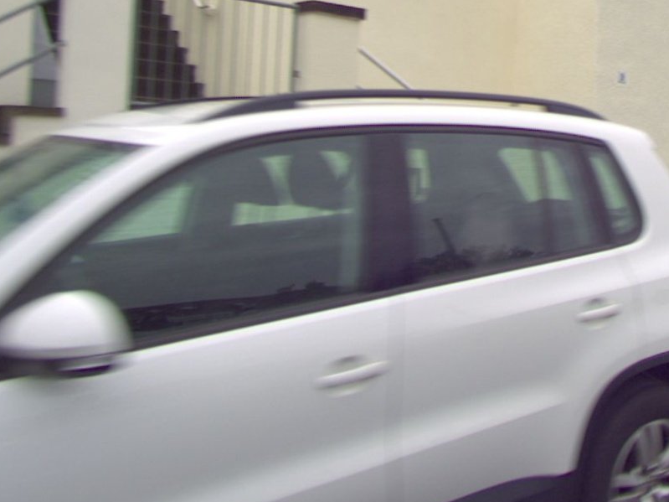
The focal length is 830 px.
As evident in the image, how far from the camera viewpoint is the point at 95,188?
6.84ft

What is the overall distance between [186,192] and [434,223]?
4.49 ft

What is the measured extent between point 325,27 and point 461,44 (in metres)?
2.83

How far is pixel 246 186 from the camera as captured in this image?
221 centimetres

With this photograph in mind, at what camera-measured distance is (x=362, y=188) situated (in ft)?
8.08

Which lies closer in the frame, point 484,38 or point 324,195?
point 324,195

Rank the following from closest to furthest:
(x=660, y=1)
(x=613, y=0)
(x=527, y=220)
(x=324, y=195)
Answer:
(x=324, y=195), (x=527, y=220), (x=613, y=0), (x=660, y=1)

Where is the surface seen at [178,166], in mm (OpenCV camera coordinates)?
(-379, -207, 2196)

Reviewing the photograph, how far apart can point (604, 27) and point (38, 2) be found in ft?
17.2

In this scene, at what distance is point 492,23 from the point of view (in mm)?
9098

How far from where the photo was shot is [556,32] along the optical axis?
28.7ft

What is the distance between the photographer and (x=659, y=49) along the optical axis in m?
8.88

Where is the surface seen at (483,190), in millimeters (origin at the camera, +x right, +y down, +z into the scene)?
(605, -232, 3362)

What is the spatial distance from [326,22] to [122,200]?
4.72m

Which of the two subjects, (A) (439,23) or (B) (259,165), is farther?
(A) (439,23)

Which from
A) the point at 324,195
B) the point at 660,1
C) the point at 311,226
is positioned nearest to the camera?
the point at 324,195

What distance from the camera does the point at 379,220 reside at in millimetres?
3215

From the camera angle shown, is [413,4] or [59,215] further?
[413,4]

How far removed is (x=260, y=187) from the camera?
2.20m

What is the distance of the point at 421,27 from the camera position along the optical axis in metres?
8.61

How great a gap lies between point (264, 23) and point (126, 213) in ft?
18.8

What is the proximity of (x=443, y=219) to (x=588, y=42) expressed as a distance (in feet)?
19.0

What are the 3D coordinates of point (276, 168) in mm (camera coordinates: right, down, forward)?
(-144, -208, 2230)
